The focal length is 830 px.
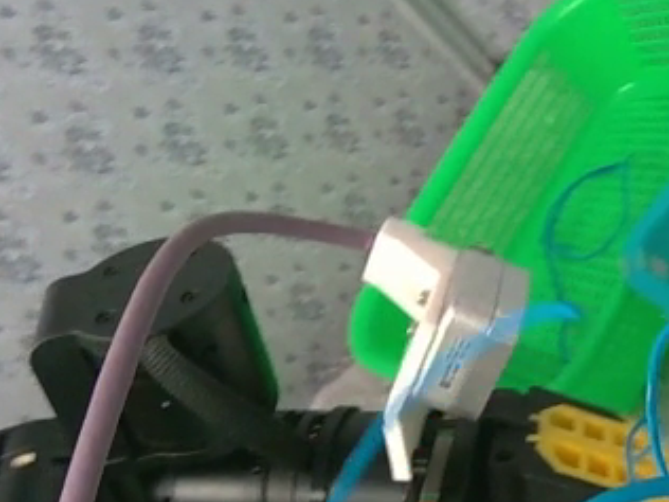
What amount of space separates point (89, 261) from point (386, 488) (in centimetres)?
56.3

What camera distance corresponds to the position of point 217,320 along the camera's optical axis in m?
0.272

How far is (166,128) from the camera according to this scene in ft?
2.694

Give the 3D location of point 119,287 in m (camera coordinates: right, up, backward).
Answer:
(-0.070, -0.013, -0.287)

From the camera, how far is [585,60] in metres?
0.709

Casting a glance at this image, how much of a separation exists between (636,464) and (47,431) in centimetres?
22.3

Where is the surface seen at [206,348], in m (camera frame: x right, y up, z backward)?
(-0.040, -0.032, -0.273)

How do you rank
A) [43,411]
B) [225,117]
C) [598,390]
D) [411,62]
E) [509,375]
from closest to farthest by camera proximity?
[598,390] → [509,375] → [43,411] → [225,117] → [411,62]

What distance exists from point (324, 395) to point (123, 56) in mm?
361

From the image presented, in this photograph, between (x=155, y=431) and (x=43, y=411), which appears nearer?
(x=155, y=431)

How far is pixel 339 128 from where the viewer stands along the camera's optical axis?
91.3 centimetres

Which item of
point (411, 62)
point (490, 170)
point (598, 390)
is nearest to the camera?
point (598, 390)

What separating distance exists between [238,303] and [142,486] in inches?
3.33

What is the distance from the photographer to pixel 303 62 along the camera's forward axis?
88.9 cm

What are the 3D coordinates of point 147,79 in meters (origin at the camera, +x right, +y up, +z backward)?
(-0.167, 0.155, -0.811)

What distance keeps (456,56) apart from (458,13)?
48 mm

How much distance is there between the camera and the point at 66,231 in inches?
30.75

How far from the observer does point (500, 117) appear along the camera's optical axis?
0.696 metres

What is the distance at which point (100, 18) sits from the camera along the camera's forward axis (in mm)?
791

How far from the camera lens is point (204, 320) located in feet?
0.883

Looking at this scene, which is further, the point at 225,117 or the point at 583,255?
the point at 225,117

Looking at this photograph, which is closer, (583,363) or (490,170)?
(583,363)

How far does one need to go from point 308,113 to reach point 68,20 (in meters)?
0.238
